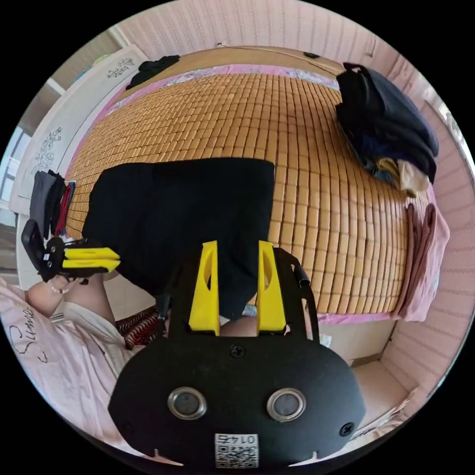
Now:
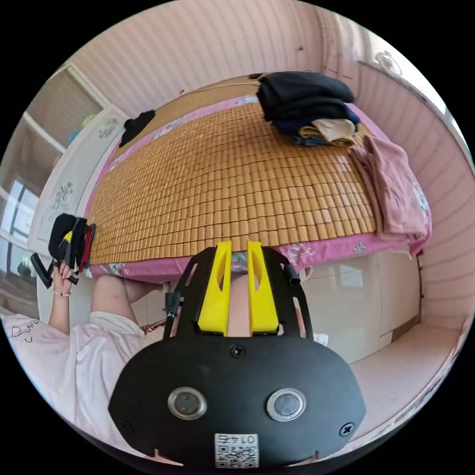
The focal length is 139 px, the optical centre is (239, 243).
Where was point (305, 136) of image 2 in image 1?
[379, 167]
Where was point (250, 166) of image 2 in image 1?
[298, 175]
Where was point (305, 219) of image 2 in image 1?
[342, 286]
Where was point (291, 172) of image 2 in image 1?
[349, 210]
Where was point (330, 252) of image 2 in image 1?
[346, 321]
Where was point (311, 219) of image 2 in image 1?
[348, 288]
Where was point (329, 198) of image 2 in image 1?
[374, 265]
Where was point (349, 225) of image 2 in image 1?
[377, 303]
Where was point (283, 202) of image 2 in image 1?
[328, 254]
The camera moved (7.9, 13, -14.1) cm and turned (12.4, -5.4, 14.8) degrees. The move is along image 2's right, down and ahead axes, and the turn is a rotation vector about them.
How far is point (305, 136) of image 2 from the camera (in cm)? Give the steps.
In image 1: (379, 167)
Lens distortion: too large to triangulate
Estimated depth: about 34.0 cm
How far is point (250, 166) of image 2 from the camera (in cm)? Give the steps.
In image 1: (298, 175)
Lens distortion: too large to triangulate
Estimated depth: about 41.0 cm
